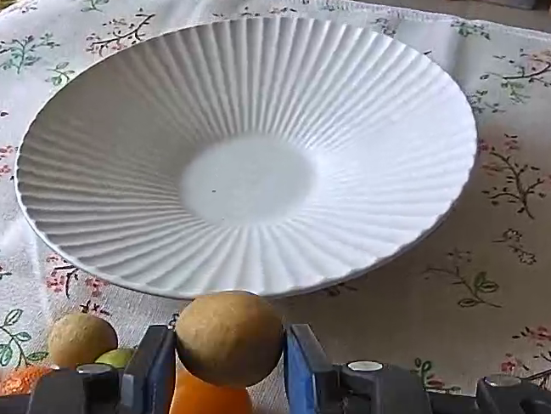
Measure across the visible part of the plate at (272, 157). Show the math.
Actual size ≈ 20.3 cm
Opposite edges: (18, 161), (476, 152)
Size in pixels = sqrt((476 - 18)^2 + (161 - 152)^2) = 458 px
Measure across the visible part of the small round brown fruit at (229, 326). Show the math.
Actual size ≈ 2.1 cm
Opposite edges: (229, 291), (229, 386)
Size in pixels = 386 - 291 = 95 px
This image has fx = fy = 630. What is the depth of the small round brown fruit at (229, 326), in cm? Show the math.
Distance = focal length * actual size / size in pixels = 630 * 2.1 / 95 = 13.9 cm
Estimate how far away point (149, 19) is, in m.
0.451
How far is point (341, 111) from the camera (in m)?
0.321
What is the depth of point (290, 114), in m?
0.334
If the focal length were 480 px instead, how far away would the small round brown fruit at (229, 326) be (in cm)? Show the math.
Distance = focal length * actual size / size in pixels = 480 * 2.1 / 95 = 10.6 cm
